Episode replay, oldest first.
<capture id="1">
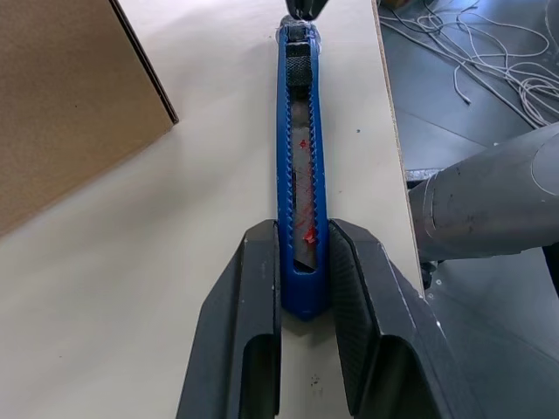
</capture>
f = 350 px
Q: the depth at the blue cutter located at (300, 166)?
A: 109 mm
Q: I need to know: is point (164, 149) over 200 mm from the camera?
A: no
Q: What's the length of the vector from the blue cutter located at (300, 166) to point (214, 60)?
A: 71 mm
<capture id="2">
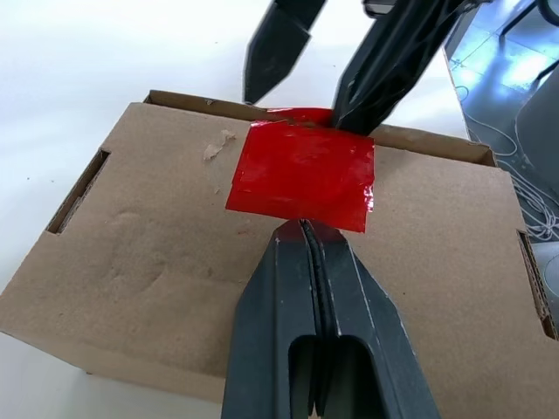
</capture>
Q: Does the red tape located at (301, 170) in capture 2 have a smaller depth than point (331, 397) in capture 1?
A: no
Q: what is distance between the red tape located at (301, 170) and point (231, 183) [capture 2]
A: 24 mm
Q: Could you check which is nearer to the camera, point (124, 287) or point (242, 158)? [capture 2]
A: point (124, 287)
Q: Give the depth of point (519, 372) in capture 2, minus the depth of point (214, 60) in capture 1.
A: -59 mm
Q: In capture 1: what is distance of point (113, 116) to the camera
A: 107 mm
